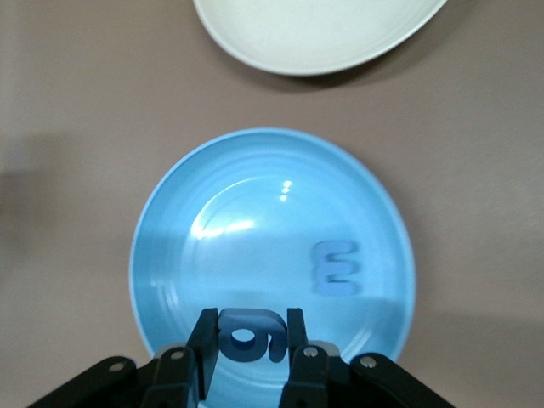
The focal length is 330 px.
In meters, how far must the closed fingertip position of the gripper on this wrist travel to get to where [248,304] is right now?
0.08

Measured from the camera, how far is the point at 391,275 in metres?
0.21

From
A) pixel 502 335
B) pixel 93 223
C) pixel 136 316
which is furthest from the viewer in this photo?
pixel 93 223

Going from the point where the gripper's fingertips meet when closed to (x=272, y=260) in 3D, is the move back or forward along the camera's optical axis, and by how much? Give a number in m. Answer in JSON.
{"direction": "forward", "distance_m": 0.076}

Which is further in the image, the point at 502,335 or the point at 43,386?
the point at 43,386

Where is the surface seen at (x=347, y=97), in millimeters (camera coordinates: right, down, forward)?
(53, -78, 236)

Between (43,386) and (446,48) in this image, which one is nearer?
(446,48)

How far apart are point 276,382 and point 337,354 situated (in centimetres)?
10.6

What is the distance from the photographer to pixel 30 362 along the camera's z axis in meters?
0.30

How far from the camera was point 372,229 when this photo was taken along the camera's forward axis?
21.4 centimetres

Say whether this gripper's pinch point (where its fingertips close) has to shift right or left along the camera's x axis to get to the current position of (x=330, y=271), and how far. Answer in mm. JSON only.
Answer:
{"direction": "right", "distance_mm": 49}

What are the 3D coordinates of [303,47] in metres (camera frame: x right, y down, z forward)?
(0.022, -0.118, 0.244)

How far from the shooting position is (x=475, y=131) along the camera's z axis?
0.21m

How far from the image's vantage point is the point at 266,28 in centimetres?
25.4

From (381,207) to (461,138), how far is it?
0.07 meters

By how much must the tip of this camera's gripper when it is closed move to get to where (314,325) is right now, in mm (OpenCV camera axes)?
(39, 23, 63)

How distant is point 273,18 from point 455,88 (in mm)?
143

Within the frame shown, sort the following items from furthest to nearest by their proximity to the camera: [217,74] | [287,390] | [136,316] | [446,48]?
1. [217,74]
2. [136,316]
3. [446,48]
4. [287,390]

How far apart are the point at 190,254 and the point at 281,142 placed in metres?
0.11

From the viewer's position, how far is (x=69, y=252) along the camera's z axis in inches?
11.83

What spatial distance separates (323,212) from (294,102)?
3.38 inches

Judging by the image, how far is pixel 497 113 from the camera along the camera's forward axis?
207 mm

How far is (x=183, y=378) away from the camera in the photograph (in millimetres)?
99

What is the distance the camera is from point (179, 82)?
0.28m

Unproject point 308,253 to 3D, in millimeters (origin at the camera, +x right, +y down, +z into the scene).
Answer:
(24, 34, 233)

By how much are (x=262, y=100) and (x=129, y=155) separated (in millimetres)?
128

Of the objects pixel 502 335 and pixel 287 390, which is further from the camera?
pixel 502 335
